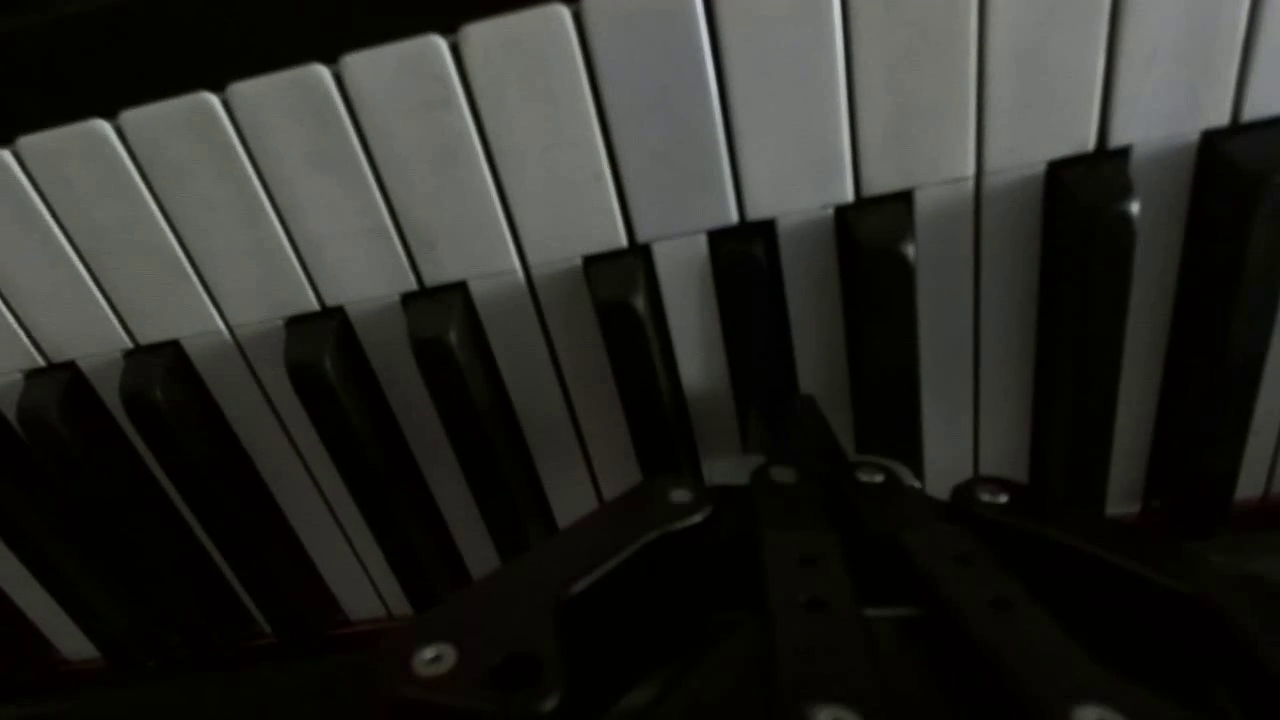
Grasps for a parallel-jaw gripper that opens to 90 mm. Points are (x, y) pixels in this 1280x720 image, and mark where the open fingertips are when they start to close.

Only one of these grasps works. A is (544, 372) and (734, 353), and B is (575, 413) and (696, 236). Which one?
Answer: A

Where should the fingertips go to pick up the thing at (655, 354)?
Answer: [[566, 380], [718, 354]]

